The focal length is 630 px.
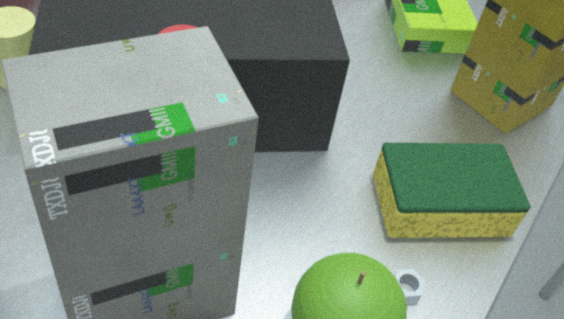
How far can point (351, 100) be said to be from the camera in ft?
1.734

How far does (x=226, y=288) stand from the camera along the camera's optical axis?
0.356 meters

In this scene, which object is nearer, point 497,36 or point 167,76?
point 167,76

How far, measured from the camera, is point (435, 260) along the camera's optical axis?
42.9 cm

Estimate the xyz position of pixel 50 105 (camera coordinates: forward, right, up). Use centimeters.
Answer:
(24.9, -9.2, 2.1)

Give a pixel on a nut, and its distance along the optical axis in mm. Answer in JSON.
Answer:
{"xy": [413, 280], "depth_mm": 410}

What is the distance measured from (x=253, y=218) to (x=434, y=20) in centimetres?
27.0

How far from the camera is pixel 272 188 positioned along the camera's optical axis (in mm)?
455

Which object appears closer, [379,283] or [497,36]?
[379,283]

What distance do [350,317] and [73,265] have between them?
5.61 inches

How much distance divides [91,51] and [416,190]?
238 mm

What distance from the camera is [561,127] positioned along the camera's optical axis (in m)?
0.535

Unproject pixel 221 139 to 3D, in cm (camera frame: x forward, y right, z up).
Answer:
(26.0, -2.5, 0.8)

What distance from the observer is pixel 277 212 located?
1.447 feet

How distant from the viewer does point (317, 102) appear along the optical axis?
445 millimetres

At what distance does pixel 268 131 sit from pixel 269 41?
71 millimetres

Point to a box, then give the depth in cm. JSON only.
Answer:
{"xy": [138, 179], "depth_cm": 25.7}

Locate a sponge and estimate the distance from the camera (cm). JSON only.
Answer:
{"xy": [448, 191], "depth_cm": 42.5}

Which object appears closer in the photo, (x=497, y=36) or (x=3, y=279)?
(x=3, y=279)

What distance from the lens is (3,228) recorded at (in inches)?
16.03
